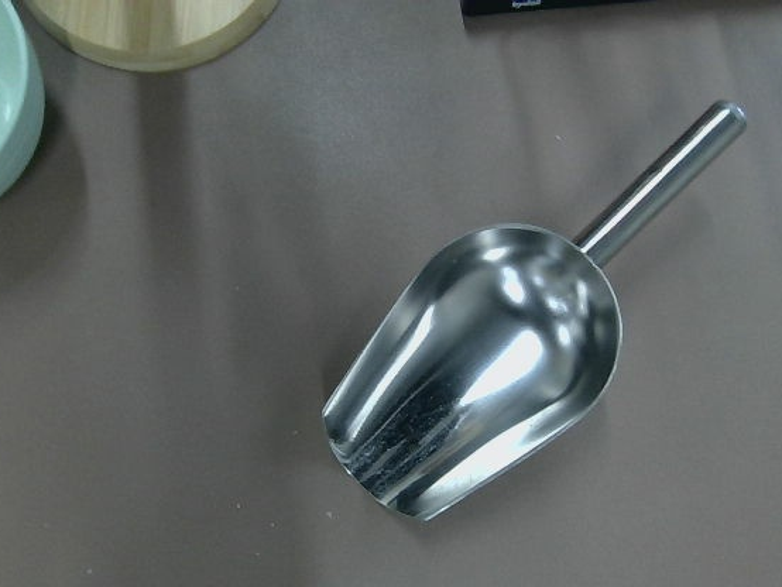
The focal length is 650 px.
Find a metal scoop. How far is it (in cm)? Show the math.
Pixel: (494, 352)
Edge pixels: (498, 225), (607, 383)
Size in the image = sqrt((607 - 498)^2 + (383 - 225)^2) = 192 px
True size: about 8.6 cm
Depth = focal length * true size / size in the image = 650 * 8.6 / 192 = 29.1 cm
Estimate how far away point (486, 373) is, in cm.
29.8
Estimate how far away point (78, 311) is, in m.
0.32
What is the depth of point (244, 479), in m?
0.32
